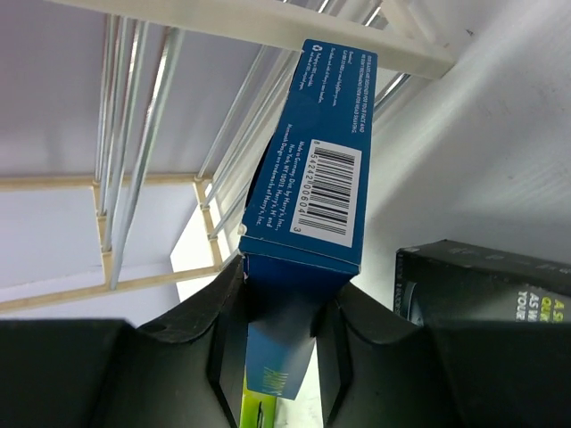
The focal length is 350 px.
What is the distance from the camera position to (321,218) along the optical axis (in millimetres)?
95

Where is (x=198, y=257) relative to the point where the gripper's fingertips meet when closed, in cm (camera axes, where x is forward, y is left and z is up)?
(59.5, 17.7, -7.5)

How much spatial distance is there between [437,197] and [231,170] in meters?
0.368

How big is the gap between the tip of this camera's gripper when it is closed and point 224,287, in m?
0.049

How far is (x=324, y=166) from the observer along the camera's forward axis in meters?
0.105

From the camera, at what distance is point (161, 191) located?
0.648 metres

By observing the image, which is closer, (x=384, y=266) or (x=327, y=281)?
(x=327, y=281)

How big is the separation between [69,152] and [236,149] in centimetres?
22.6

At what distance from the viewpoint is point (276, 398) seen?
1.610ft

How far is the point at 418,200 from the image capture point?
27.5 cm

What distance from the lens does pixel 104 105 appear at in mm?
409

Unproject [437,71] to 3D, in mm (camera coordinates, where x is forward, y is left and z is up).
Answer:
(241, -107, 98)

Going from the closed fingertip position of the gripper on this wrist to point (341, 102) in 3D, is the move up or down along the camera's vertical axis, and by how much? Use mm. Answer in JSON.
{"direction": "up", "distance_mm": 57}

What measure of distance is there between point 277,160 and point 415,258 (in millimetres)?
145

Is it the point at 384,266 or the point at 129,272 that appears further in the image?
the point at 129,272

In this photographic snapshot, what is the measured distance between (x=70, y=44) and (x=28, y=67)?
50mm

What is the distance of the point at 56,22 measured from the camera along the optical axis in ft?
1.033

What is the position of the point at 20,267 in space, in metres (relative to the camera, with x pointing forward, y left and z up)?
(0.715, 0.543, -0.112)

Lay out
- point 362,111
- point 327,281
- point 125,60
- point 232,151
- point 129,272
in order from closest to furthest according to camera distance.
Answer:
point 327,281
point 362,111
point 125,60
point 232,151
point 129,272

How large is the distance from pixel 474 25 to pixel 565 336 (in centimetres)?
25.7

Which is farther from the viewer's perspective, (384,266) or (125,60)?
(125,60)

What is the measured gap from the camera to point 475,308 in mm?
186

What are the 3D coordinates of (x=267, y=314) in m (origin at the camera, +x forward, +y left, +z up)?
(0.119, 0.006, -0.034)

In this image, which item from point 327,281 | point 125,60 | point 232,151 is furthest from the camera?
point 232,151

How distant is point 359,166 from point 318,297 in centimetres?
4.1

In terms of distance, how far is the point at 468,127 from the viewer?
236mm

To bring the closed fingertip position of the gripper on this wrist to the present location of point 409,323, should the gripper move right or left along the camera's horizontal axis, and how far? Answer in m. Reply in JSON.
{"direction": "right", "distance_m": 0.030}
